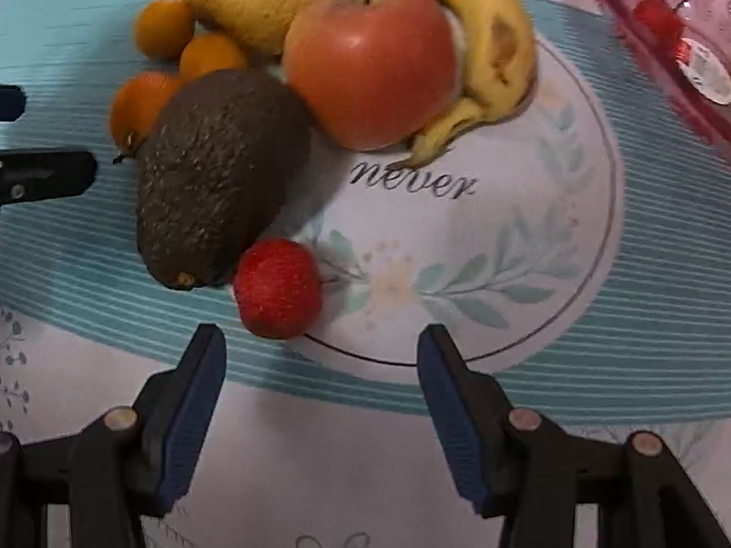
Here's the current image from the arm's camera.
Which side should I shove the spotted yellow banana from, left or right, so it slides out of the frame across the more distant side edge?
Right
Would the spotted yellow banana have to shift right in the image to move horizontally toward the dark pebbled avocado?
No
